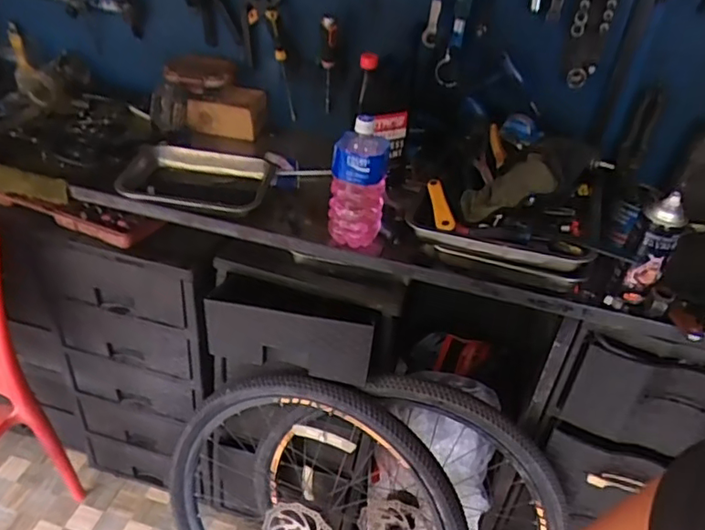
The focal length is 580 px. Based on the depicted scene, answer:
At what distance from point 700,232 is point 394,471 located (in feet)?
2.486

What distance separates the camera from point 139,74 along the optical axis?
4.447 feet

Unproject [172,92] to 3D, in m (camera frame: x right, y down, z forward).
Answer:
(-0.374, -0.357, 1.197)

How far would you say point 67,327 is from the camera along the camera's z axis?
124.7 centimetres

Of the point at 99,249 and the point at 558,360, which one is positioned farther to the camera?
the point at 99,249

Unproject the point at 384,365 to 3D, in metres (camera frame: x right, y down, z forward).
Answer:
(0.067, 0.209, 1.196)

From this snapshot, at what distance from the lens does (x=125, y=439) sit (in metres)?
1.433

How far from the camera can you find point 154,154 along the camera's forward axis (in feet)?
3.670

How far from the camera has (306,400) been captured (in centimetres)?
107.5

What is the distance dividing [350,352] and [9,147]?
2.552 feet

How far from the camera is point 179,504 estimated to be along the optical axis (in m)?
1.255

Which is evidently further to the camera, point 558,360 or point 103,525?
point 103,525

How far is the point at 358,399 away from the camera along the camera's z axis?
41.37 inches

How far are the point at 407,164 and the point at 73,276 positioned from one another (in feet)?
2.328

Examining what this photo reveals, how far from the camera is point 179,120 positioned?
4.006 ft

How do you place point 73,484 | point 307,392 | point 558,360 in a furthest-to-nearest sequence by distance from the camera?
point 73,484 → point 307,392 → point 558,360

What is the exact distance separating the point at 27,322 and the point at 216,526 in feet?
2.173

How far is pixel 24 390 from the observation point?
1.141 metres

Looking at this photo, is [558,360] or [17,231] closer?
[558,360]

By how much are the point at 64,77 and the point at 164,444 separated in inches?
34.74

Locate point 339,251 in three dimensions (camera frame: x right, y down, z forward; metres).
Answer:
(-0.022, -0.022, 0.939)

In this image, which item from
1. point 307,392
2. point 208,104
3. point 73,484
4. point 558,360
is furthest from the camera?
point 73,484

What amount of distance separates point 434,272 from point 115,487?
1124 mm
